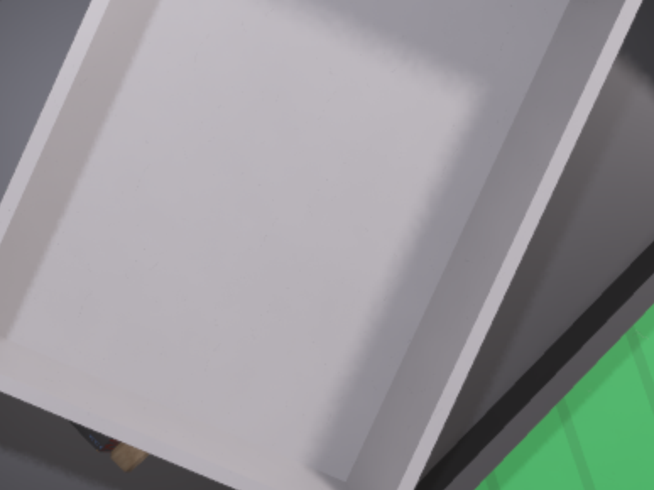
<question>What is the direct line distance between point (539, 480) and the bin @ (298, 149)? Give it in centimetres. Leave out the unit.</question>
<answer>24.7</answer>
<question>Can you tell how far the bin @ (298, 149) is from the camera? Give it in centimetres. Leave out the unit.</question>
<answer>73.7</answer>
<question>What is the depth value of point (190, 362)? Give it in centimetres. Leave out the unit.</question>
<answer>74.2</answer>
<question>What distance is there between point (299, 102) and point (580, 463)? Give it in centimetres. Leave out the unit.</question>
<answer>27.3</answer>
